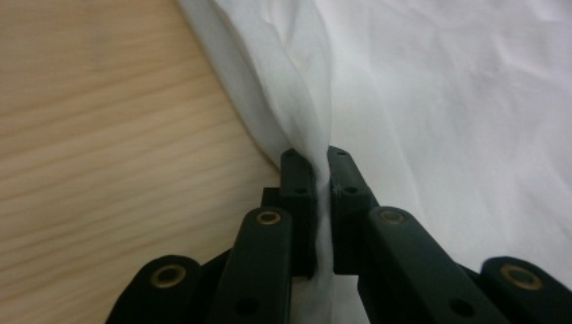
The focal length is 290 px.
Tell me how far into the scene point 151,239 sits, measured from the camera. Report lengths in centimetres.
around 12.6 cm
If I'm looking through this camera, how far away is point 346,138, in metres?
around 0.147 m
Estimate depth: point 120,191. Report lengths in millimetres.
around 131 mm
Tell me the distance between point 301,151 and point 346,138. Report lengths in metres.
around 0.046 m
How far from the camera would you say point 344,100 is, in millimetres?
around 153 mm
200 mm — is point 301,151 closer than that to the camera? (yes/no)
yes
